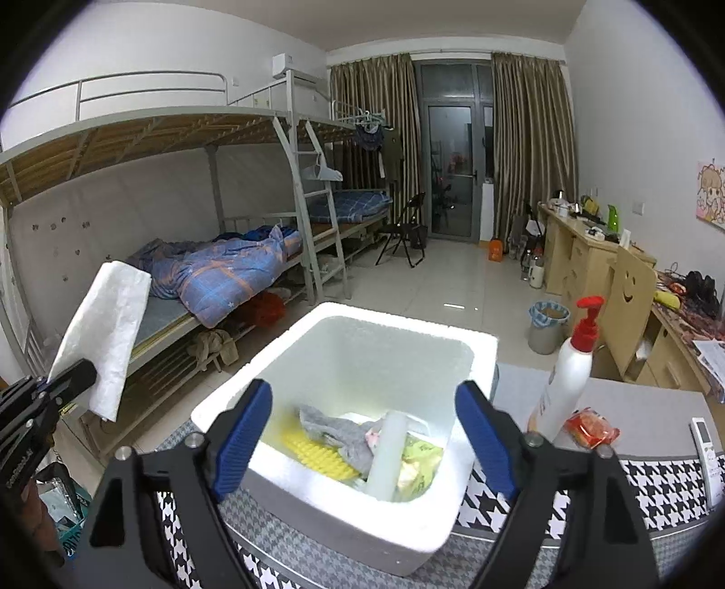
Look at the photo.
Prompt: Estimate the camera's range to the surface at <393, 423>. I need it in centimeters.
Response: roughly 21.4cm

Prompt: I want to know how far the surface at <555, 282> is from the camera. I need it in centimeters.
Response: roughly 206.6cm

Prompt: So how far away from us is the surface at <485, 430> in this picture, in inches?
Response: roughly 3.1in

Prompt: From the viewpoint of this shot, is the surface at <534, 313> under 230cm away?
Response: yep

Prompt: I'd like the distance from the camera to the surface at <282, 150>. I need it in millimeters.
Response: roughly 2800mm

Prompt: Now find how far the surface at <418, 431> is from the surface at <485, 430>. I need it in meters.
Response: roughly 0.207m

